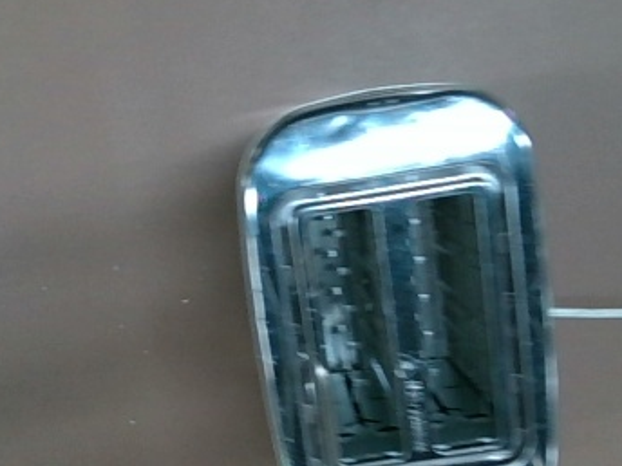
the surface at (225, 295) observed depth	54.2 cm
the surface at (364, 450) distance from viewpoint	39.1 cm
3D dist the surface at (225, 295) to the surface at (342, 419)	16.2 cm
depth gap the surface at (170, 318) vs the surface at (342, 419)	12.0 cm
